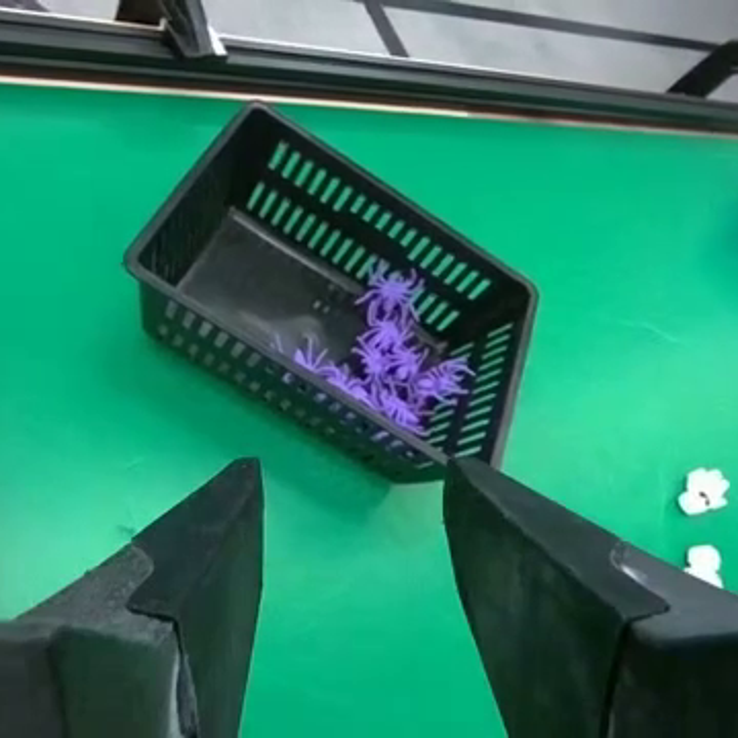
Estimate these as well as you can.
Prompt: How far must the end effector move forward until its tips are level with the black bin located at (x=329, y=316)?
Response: 202 mm

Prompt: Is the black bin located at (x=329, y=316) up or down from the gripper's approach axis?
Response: down

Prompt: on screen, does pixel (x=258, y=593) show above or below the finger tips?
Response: below

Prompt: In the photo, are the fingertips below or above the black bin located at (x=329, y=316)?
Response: below

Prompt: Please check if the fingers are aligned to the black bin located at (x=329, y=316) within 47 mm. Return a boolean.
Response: true

